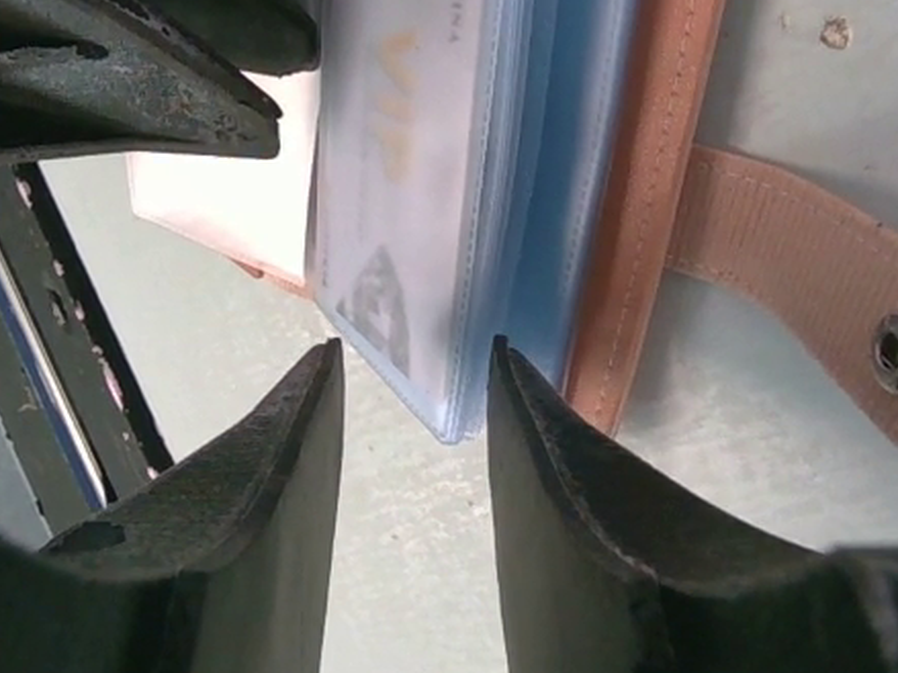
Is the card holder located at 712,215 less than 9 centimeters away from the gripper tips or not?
Yes.
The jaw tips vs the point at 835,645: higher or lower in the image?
Higher.
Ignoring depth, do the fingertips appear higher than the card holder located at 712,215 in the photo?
No.
